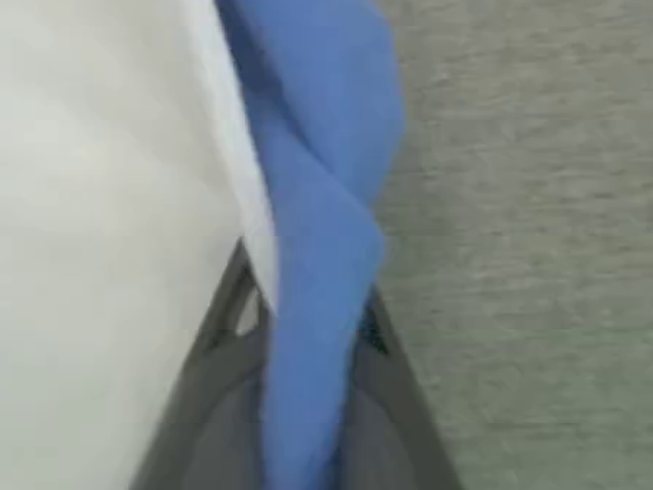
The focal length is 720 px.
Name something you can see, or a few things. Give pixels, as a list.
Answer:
- blue sleeve (303, 89)

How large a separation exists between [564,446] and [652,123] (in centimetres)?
4.7

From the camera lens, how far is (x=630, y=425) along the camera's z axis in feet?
0.34

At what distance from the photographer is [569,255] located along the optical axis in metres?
0.11

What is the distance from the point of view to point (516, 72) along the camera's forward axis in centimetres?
11.0

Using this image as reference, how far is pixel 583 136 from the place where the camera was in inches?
4.20

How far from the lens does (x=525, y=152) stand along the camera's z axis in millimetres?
108

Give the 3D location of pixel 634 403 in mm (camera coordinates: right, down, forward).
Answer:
(42, 21, 104)

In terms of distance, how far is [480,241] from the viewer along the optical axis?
0.358ft

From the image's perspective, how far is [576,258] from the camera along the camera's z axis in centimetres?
10.6

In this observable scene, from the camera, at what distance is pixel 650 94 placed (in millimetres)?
105

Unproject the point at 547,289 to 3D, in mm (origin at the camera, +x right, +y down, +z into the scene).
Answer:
(31, 6, 107)
